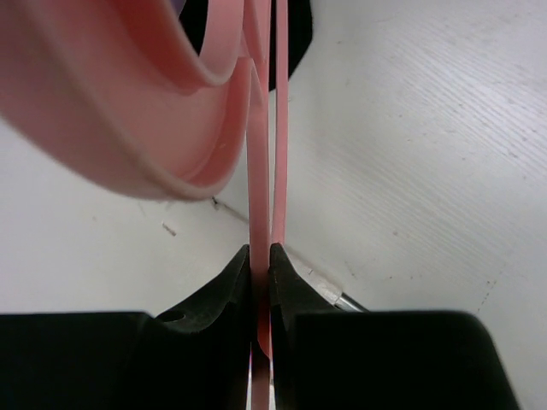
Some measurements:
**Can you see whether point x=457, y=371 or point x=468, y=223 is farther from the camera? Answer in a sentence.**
Given point x=457, y=371 and point x=468, y=223, the farther one from the lens is point x=468, y=223.

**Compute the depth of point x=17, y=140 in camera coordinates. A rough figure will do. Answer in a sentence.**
In camera coordinates, point x=17, y=140 has a depth of 360 mm.

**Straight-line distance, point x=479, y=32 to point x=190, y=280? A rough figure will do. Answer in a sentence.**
The distance separating point x=479, y=32 and point x=190, y=280 is roughly 337 mm.

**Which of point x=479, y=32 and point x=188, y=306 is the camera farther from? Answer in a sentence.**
Between point x=479, y=32 and point x=188, y=306, the greater distance from the camera belongs to point x=479, y=32.

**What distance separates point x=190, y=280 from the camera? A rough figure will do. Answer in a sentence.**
The camera sees point x=190, y=280 at a depth of 349 mm.

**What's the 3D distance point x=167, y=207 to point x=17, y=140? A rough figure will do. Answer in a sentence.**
Measured point to point, point x=167, y=207 and point x=17, y=140 are 186 mm apart.

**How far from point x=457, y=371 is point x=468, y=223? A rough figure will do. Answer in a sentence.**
From point x=468, y=223 to point x=457, y=371 it is 295 mm.

